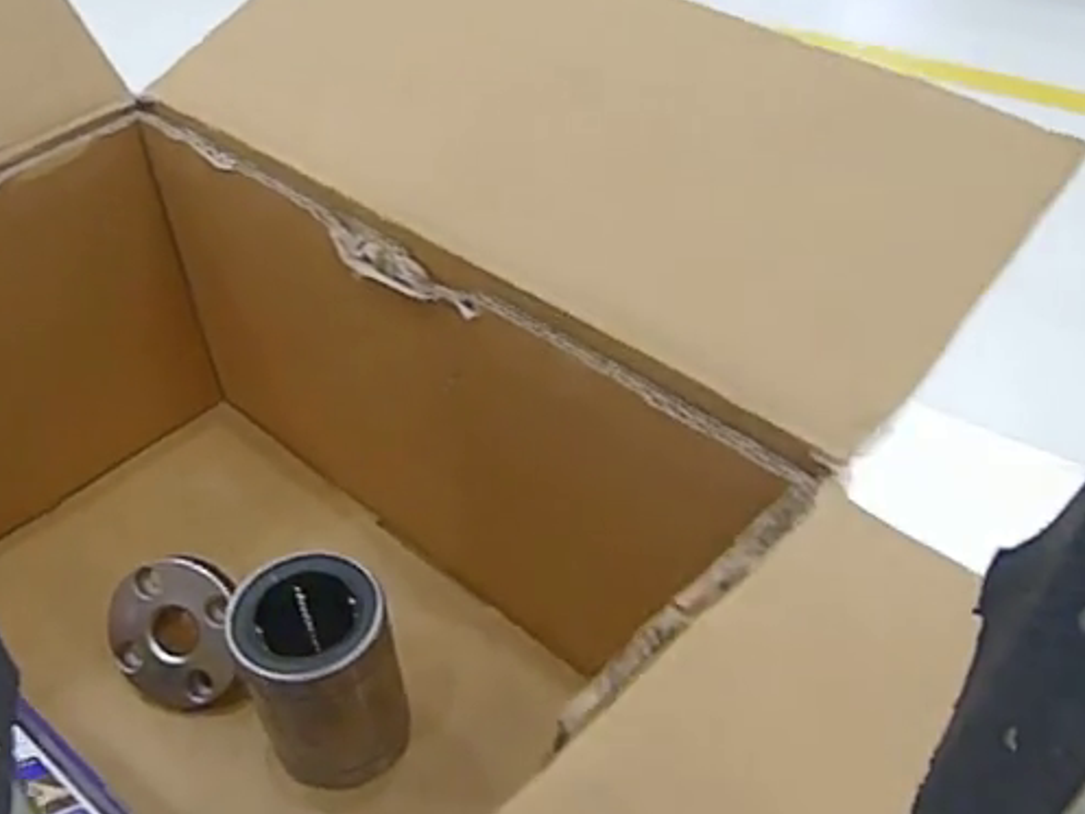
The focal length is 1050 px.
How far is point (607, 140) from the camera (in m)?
0.32
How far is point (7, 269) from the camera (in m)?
0.40
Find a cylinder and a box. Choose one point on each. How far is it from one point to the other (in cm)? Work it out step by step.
Cylinder: pixel (322, 673), depth ≈ 32.4 cm
Box: pixel (494, 199), depth ≈ 31.8 cm
Offset across the image ≈ 15.4 cm
Depth offset = 32.4 − 31.8 = 0.6 cm
Straight-line distance = √(offset across the image² + depth offset²) = √(15.4² + 0.6²) = 15.4 cm
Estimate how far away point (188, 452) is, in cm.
48.3
